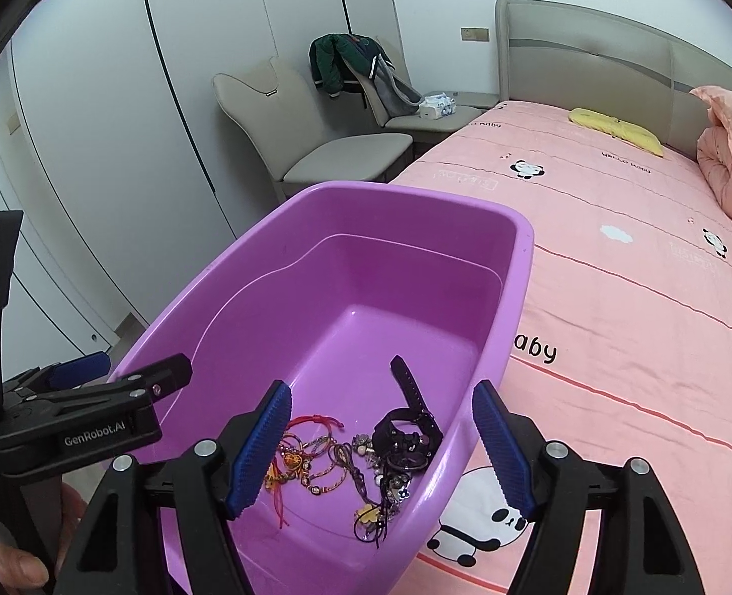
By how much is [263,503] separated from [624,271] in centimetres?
64.7

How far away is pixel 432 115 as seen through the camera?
3.767 ft

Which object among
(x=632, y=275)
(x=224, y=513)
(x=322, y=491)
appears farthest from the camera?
(x=632, y=275)

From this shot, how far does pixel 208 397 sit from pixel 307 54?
4.907 feet

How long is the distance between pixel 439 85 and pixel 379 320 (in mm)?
1921

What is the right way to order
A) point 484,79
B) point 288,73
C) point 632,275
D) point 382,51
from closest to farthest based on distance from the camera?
point 632,275 → point 288,73 → point 382,51 → point 484,79

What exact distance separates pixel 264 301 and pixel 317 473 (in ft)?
0.639

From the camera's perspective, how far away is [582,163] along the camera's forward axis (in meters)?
0.700

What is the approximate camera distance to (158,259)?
3.159 ft

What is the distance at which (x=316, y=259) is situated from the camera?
374 millimetres

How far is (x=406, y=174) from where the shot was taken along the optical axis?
73.6 cm

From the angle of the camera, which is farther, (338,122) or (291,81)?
(338,122)

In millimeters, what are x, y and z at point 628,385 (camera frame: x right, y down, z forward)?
(328, 107, 272)

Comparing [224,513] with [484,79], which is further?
[484,79]

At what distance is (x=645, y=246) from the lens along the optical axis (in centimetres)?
43.2

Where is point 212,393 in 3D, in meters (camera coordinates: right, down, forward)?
(-0.160, 0.096, 0.280)

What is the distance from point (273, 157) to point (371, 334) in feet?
2.826

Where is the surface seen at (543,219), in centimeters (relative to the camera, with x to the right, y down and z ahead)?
(34.8, -16.0, 52.9)

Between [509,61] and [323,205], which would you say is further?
[509,61]

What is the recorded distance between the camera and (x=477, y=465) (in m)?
0.265

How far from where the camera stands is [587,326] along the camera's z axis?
347 millimetres

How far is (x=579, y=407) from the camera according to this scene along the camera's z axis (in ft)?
0.903

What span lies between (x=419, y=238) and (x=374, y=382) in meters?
0.175
